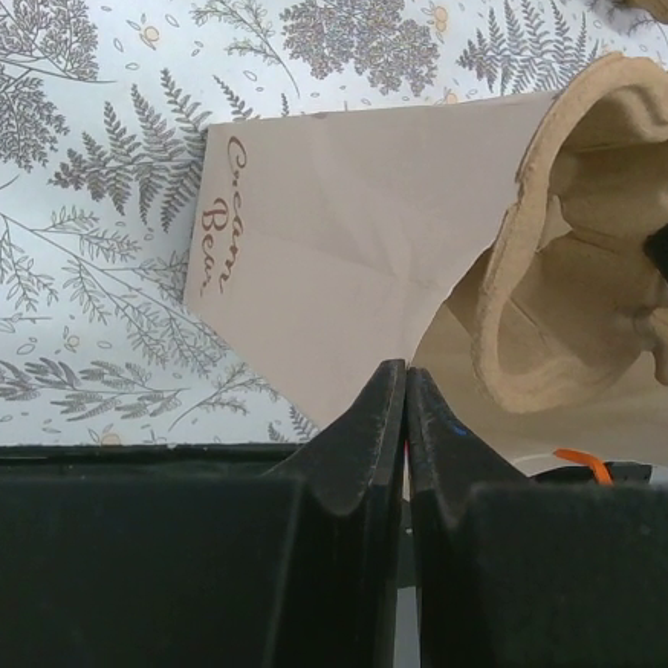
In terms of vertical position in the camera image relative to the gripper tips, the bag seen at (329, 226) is further up.
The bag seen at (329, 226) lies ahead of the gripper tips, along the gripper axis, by 0.072 m.
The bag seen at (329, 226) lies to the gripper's left.
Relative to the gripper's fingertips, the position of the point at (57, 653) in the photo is lower.
